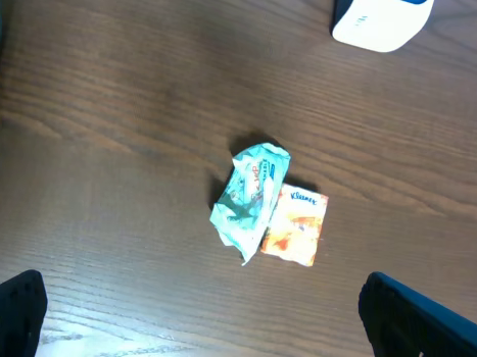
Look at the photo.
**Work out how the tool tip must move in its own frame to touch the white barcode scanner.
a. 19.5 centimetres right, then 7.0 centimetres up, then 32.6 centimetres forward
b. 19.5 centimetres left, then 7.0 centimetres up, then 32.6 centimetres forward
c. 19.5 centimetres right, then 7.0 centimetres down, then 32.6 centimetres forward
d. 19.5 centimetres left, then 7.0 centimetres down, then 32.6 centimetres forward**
a

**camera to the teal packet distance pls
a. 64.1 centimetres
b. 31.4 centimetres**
b

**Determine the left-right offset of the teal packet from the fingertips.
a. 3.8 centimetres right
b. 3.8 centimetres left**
a

